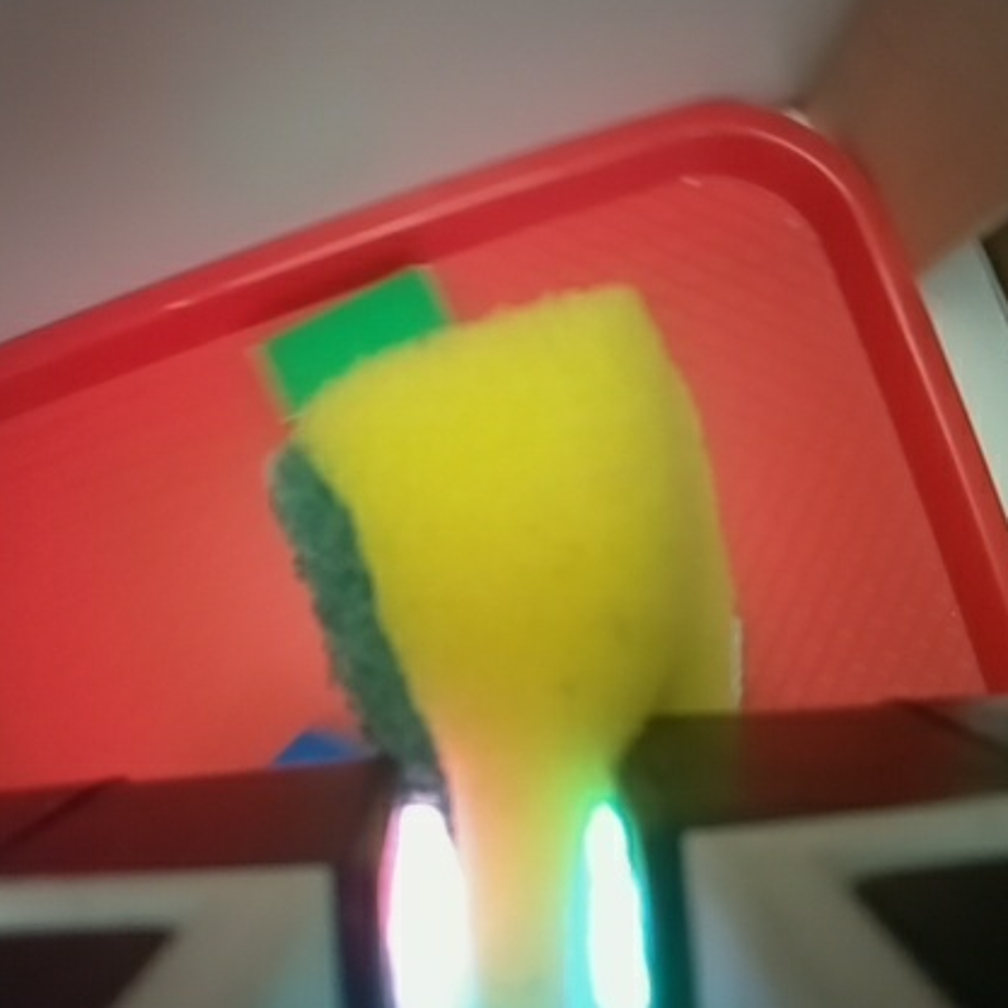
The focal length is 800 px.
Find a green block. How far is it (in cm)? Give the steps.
Location: (397, 313)
Edges: (270, 385), (437, 286)
Size in the image = √((437 - 270)² + (385 - 286)²) = 194 px
Actual size ≈ 5.9 cm
Depth = focal length · actual size / size in the image = 800 · 5.9 / 194 = 24.3 cm
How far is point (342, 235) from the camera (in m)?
0.244
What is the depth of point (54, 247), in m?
0.212
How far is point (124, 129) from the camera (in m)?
0.181
